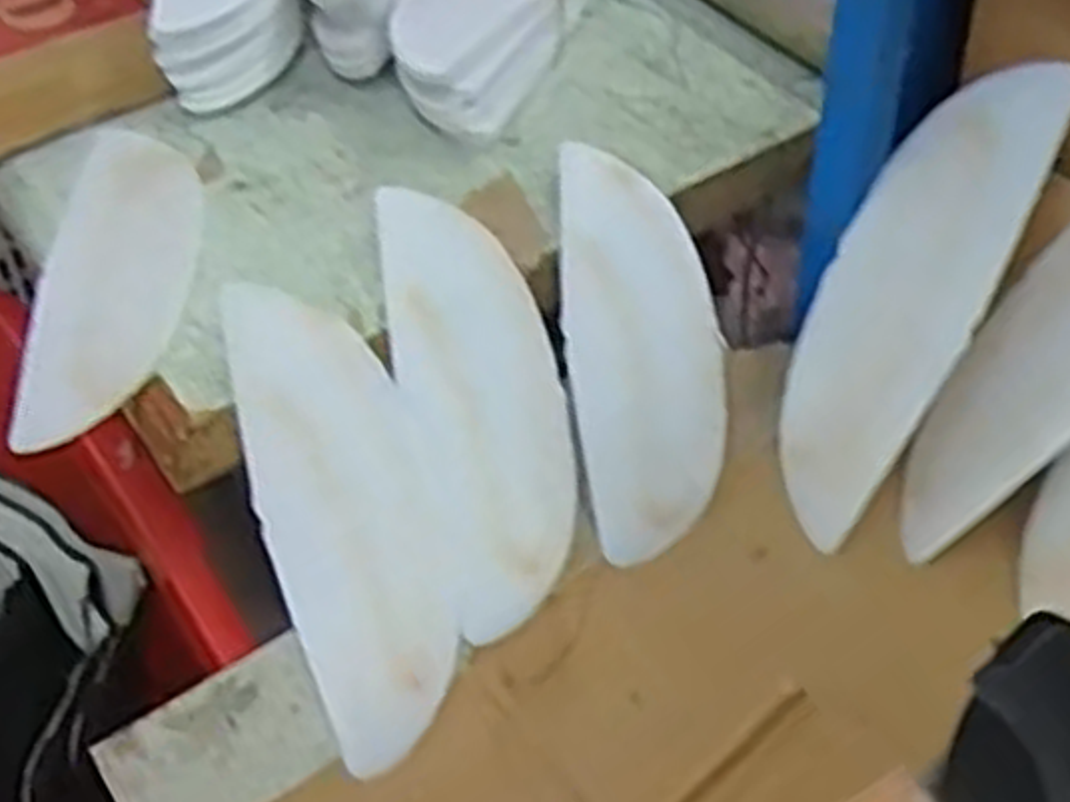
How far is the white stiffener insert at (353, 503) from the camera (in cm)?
56.1
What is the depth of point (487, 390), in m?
0.60
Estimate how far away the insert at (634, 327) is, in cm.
62.6
